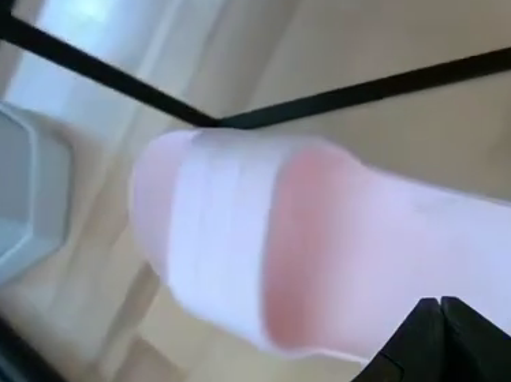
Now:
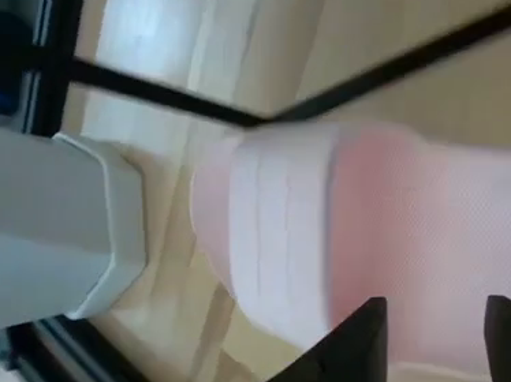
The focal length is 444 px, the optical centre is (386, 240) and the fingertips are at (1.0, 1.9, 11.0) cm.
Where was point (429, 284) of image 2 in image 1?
[347, 286]
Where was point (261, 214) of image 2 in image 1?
[207, 207]
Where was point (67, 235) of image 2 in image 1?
out of view
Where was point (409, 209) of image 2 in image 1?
[337, 219]
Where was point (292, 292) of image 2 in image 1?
[227, 279]
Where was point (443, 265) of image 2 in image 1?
[360, 271]
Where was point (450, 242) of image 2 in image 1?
[368, 252]
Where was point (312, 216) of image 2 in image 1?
[259, 214]
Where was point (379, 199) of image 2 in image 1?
[313, 208]
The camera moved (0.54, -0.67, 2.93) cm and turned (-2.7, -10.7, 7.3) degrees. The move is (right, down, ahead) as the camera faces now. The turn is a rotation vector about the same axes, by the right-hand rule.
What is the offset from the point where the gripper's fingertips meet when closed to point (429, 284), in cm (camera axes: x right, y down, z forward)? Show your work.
Same point in image 1: (347, 286)
Lens distortion: small
With the camera's turn undone = (347, 286) rotated by (2.7, 10.7, -7.3) degrees = (435, 264)
Parallax in y = 264 − 284 = -20 px
Pixels from centre = 264 − 240 = 24 px
Depth = (focal length × move down − pixels from centre × move ahead) / parallax = (444 × (-0.67) − 24 × 2.93) / (-20) = (-297.48 − 70.32) / (-20) = -367.8 / (-20) = 18.4 cm
Right of the camera = (x − centre x) × depth / focal length = (429 − 386) × 18.4 / 444 = 1.8 cm
Down from the camera = (y − centre y) × depth / focal length = (284 − 240) × 18.4 / 444 = 1.8 cm
From the fingertips = (right, down, depth) − fingertips = (1.8, 1.8, 18.4) − (1.0, 1.9, 11.0) = (0.8, -0.1, 7.4) cm
Would closing now pinch that exact spot? no
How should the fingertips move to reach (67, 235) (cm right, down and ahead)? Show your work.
Same point in image 1: out of view, so can't triangulate
Depth by eye ≈ 25.5 cm
Right of the camera ≈ -18.6 cm
Down from the camera ≈ -0.3 cm
From the fingertips = (right, down, depth) − fingertips = (-18.6, -0.3, 25.5) − (1.0, 1.9, 11.0) = (-19.6, -2.2, 14.5) cm
Would closing now pinch that exact spot? no
